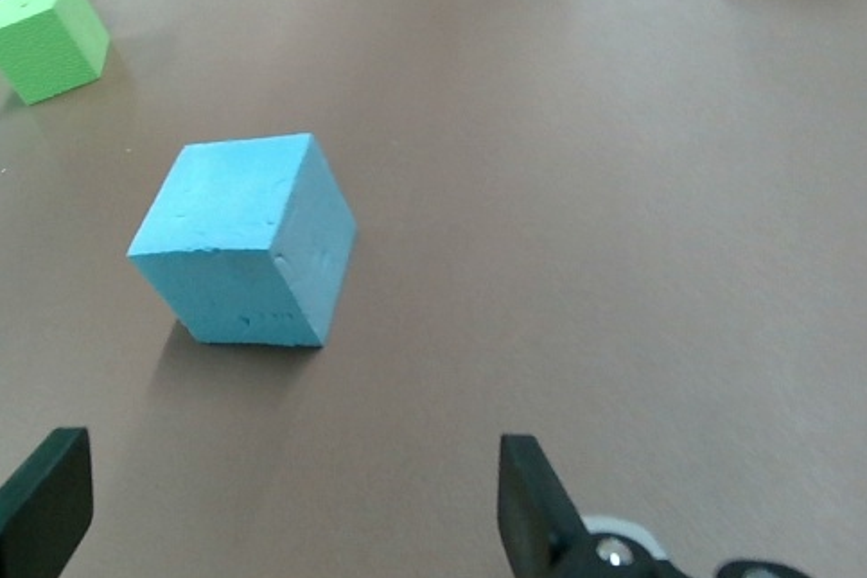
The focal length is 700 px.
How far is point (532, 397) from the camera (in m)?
0.231
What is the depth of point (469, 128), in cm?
33.8
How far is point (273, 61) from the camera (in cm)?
44.3
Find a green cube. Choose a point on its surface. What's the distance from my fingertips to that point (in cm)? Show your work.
Where the fingertips would meet: at (301, 447), depth ≈ 16.4 cm
Green cube: at (45, 38), depth ≈ 48.2 cm
Forward = object depth − fingertip depth = 48.2 − 16.4 = 31.8 cm
Right of the fingertips ≈ -19.9 cm
Down from the fingertips ≈ -16.9 cm
Distance = √(forward² + right² + down²) = √(31.8² + (-19.9)² + (-16.9)²) = 41.1 cm
